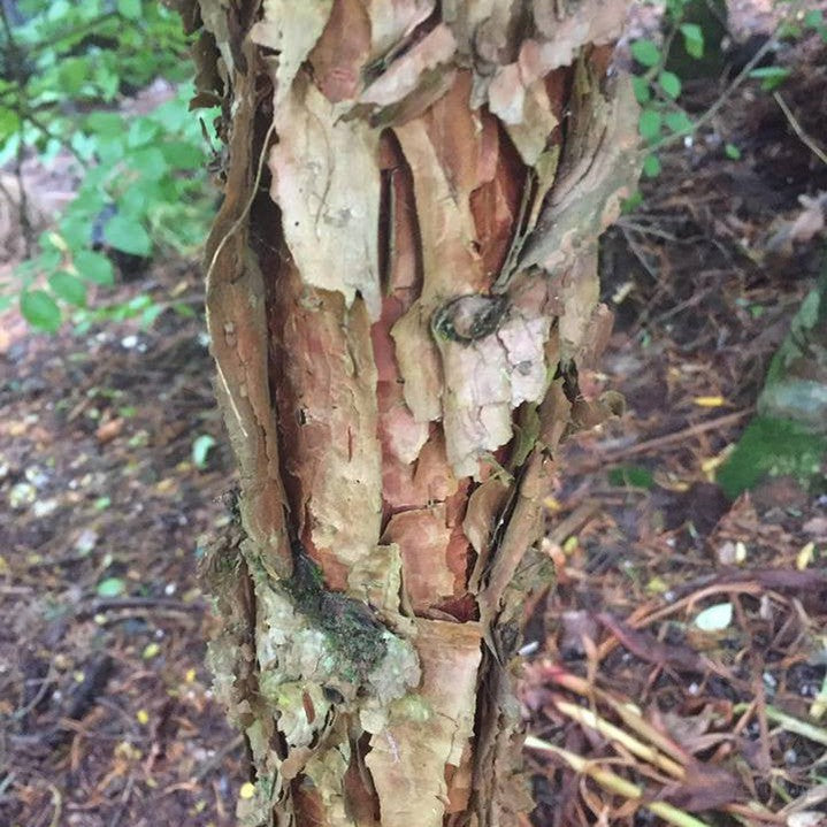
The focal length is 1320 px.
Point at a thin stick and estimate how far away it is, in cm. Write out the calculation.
Location: (667, 438)
Edges: (575, 471), (752, 411)
Size in pixels = sqrt((752 - 575)^2 + (471 - 411)^2) = 187 px
Real size: about 24.0 cm
Distance = focal length * real size / size in pixels = 1320 * 24.0 / 187 = 169.4 cm
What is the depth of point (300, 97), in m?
0.750
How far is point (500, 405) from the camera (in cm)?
81.2
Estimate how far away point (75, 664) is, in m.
1.499
